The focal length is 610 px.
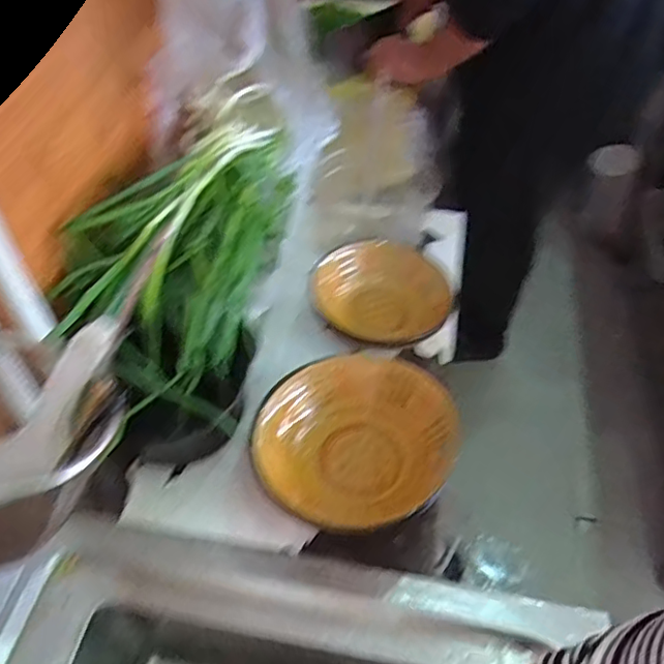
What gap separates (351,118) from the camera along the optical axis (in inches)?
37.00

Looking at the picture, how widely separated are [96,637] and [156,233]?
0.463 meters

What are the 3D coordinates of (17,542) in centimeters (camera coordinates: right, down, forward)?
(-22.3, 14.9, 43.1)

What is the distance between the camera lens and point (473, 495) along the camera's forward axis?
1412mm

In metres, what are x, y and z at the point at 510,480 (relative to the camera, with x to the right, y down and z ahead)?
(0.436, 0.362, 1.486)

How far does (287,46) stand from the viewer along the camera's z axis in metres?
0.817

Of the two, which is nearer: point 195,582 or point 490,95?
point 195,582

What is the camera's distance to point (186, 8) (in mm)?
717

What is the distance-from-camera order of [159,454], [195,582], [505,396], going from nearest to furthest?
[195,582], [159,454], [505,396]

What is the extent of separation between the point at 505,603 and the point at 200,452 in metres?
0.340

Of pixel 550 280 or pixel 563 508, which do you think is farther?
pixel 550 280

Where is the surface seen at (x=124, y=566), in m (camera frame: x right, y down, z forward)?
(-0.204, 0.231, 0.599)

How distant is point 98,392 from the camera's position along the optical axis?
1.356 ft

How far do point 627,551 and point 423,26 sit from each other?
1141mm

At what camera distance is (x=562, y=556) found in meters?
1.320

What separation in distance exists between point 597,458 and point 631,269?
1.816 ft

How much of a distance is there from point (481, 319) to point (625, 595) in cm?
81.0

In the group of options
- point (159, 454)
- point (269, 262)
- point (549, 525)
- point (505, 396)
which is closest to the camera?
point (159, 454)

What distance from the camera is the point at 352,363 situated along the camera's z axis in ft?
2.138

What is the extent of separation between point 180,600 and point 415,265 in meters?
0.480

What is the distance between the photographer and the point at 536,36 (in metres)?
1.231

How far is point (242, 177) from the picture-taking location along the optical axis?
719mm

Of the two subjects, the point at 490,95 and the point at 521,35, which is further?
the point at 490,95
